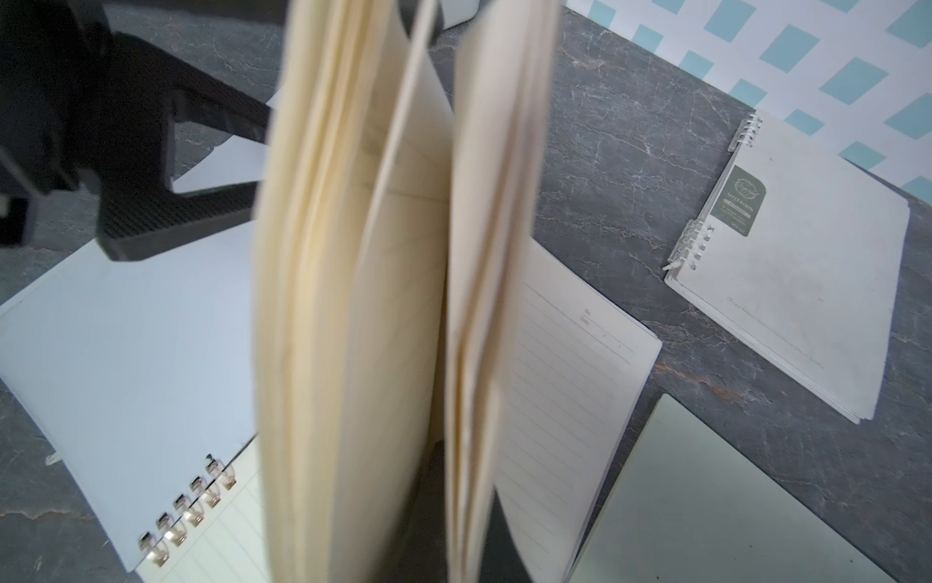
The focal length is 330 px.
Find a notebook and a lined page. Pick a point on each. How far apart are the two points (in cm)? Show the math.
Notebook: pixel (784, 260), depth ~ 25.5 cm
Lined page: pixel (587, 351), depth ~ 22.6 cm
Difference in the image plane ~ 17.7 cm
Depth difference = 25.5 - 22.6 = 2.9 cm
Straight-line distance = sqrt(difference in the image plane**2 + depth difference**2) = sqrt(17.7**2 + 2.9**2) = 17.9 cm
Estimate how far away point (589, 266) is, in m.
0.25
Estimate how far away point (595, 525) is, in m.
0.19
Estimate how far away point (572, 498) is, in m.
0.19
